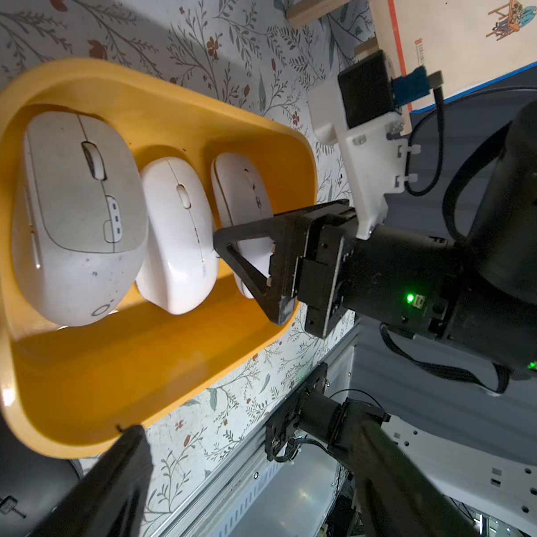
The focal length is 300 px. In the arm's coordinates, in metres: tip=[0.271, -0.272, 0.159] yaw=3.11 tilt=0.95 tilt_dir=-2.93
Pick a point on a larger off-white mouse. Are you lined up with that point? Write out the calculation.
Larger off-white mouse: at (78, 219)
Spot straight below the gripper: (53, 320)
Offset right in the picture ≈ 0.002 m
Offset up in the picture ≈ 0.058 m
Picture right, in the arm's axes = (cos(yaw), sin(yaw)) = (cos(3.11), sin(3.11)) = (-1.000, 0.032)
Picture up, in the arm's axes = (-sin(yaw), cos(yaw)) = (-0.032, -1.000)
Move = offset right × picture right + offset up × picture up = 0.002 × (-1.000, 0.032) + 0.058 × (-0.032, -1.000) = (-0.004, -0.058) m
Target = tip + move = (0.271, -0.272) + (-0.004, -0.058) = (0.267, -0.330) m
Length of the move = √((-0.004)² + (-0.058)²) = 0.058 m
Lined up (within 0.02 m)? 0.058 ≥ 0.02, so no
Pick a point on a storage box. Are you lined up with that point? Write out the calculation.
Storage box: at (97, 371)
Spot straight below the gripper: (53, 320)
Offset right in the picture ≈ 0.010 m
Offset up in the picture ≈ -0.028 m
Picture right, in the arm's axes = (cos(yaw), sin(yaw)) = (cos(3.11), sin(3.11)) = (-1.000, 0.032)
Picture up, in the arm's axes = (-sin(yaw), cos(yaw)) = (-0.032, -1.000)
Move = offset right × picture right + offset up × picture up = 0.010 × (-1.000, 0.032) + (-0.028) × (-0.032, -1.000) = (-0.009, 0.028) m
Target = tip + move = (0.271, -0.272) + (-0.009, 0.028) = (0.262, -0.244) m
Length of the move = √((-0.009)² + 0.028²) = 0.029 m
Lined up (within 0.02 m)? 0.029 ≥ 0.02, so no
